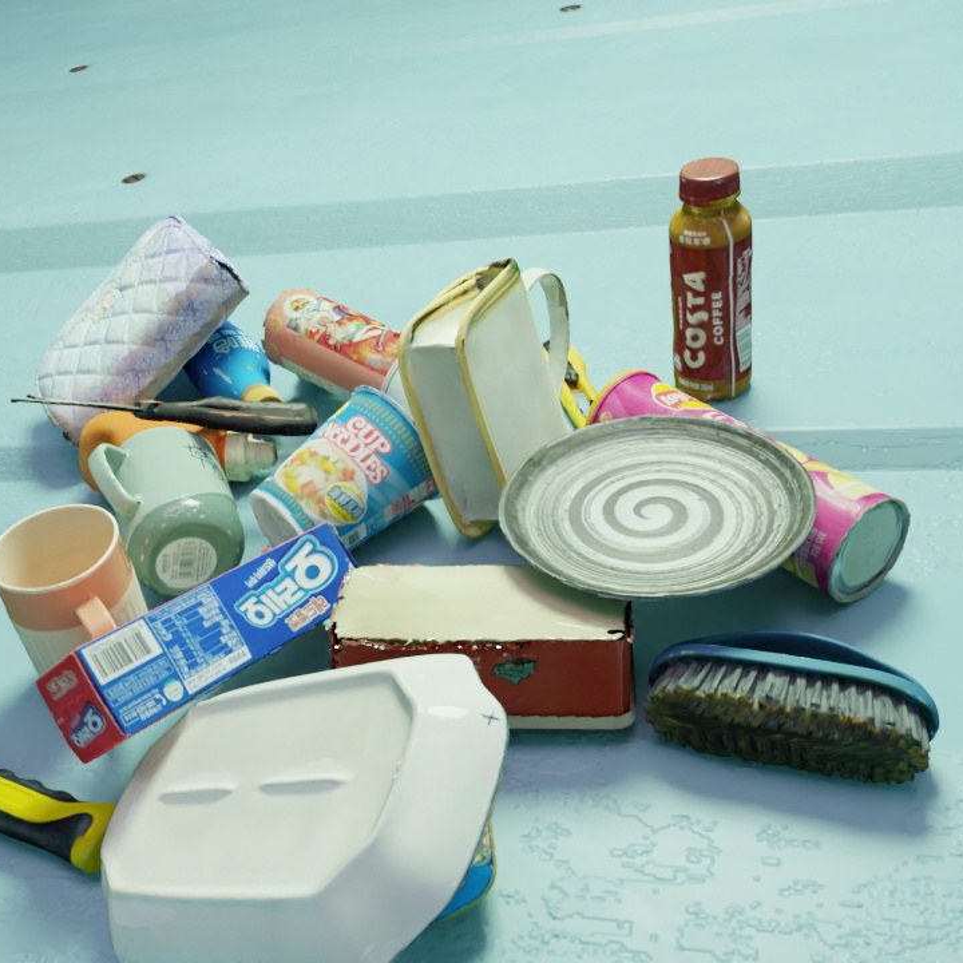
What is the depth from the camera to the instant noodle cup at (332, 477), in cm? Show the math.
Edges: (259, 526), (415, 428)
Real size across the line of sight: about 12.7 cm
Apparent size = sqrt((415 - 259)^2 + (526 - 428)^2) = 184 px
Focal length: about 1230 px
Distance = focal length * real size / apparent size = 1230 * 12.7 / 184 = 84.9 cm
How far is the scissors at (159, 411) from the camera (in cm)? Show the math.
Edges: (12, 399), (318, 422)
Real size across the line of sight: about 22.2 cm
Apparent size = sqrt((318 - 12)^2 + (422 - 399)^2) = 307 px
Distance = focal length * real size / apparent size = 1230 * 22.2 / 307 = 88.9 cm
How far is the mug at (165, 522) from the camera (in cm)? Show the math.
Edges: (134, 434), (206, 582)
Real size across the line of sight: about 11.4 cm
Apparent size = sqrt((206 - 134)^2 + (582 - 434)^2) = 165 px
Distance = focal length * real size / apparent size = 1230 * 11.4 / 165 = 85.0 cm
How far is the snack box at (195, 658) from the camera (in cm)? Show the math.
Edges: (54, 721), (345, 550)
Real size across the line of sight: about 19.7 cm
Apparent size = sqrt((345 - 54)^2 + (721 - 550)^2) = 338 px
Distance = focal length * real size / apparent size = 1230 * 19.7 / 338 = 71.7 cm
